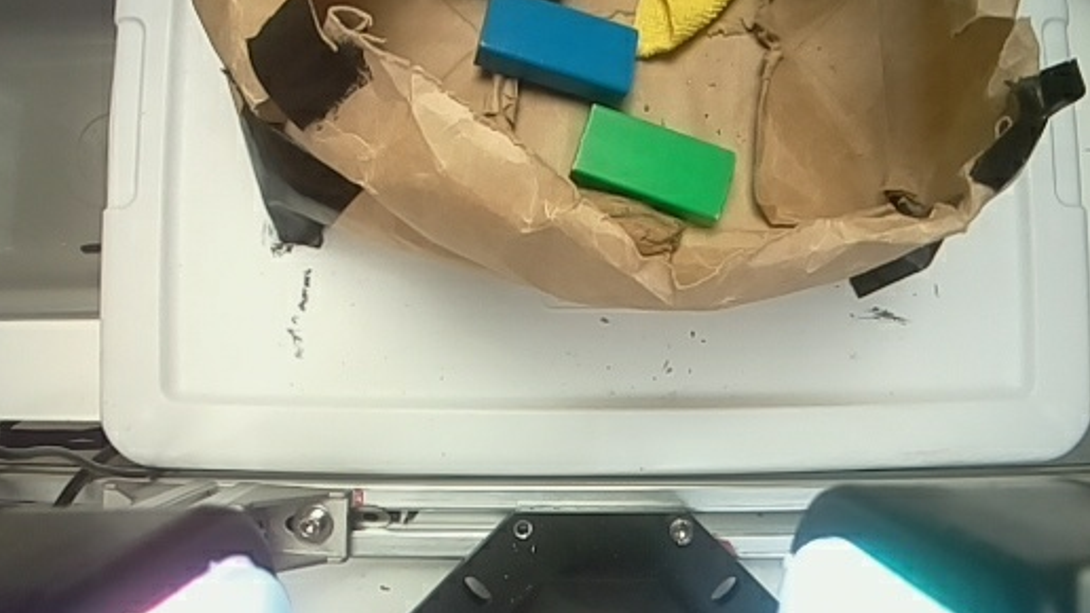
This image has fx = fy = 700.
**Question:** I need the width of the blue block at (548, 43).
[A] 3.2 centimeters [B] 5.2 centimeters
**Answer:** A

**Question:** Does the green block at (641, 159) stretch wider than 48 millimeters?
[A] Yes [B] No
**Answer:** B

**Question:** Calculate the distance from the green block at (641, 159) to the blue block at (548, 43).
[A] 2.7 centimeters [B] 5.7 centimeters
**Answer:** B

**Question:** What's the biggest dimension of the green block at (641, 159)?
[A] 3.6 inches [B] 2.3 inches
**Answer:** B

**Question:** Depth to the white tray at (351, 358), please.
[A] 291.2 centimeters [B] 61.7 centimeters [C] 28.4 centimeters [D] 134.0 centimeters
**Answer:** C

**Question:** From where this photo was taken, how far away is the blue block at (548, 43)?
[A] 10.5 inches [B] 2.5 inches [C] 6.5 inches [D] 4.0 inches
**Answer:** A

